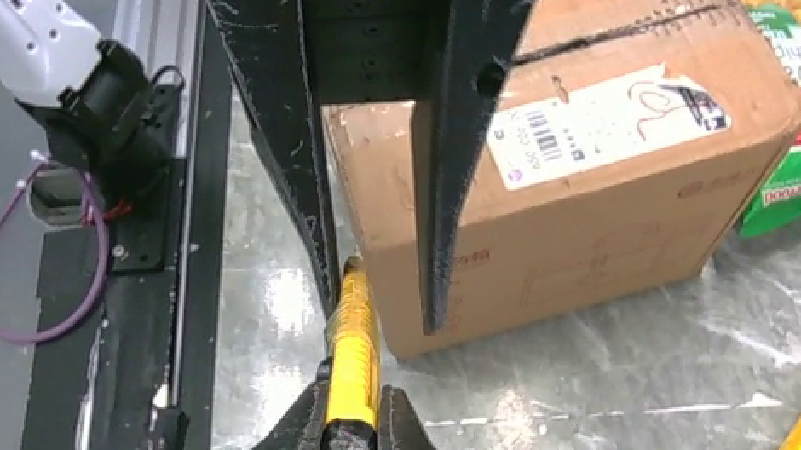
For the fingers to line up with the white shipping label, the hand should shift 5.6 in right.
The depth of the white shipping label is 14.6 in.
